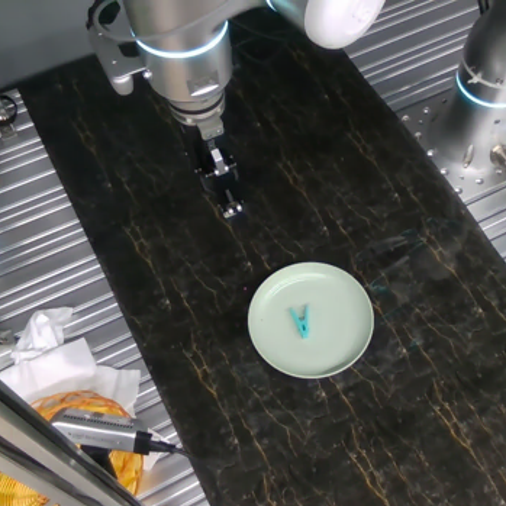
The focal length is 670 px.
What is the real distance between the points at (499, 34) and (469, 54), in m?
0.082
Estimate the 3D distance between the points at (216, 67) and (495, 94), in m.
0.516
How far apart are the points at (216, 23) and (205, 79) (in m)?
0.065
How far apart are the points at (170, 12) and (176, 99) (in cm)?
12.5
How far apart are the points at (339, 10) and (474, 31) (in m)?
0.469
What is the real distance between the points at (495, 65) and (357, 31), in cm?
42.5
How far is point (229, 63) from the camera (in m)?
0.746
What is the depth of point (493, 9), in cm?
95.0
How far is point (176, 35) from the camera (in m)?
0.655
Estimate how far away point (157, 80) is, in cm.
72.4
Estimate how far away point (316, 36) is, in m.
0.639
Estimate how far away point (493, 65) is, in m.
1.010
